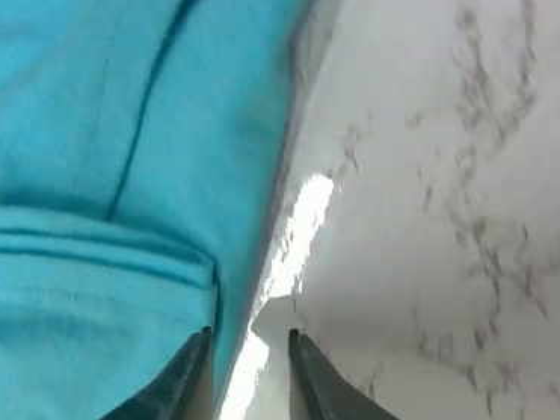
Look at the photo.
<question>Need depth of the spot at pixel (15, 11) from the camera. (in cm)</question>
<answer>Close to 17.8 cm.</answer>
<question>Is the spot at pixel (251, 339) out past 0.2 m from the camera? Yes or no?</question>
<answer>no</answer>
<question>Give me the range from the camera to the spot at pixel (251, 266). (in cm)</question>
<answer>Depth: 15.6 cm.</answer>
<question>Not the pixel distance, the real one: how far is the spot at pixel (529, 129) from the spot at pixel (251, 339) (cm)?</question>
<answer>8.6 cm</answer>
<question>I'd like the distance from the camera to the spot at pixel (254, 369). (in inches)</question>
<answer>It's roughly 6.3 in from the lens.</answer>
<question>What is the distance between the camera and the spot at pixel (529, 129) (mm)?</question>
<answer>Depth: 130 mm.</answer>
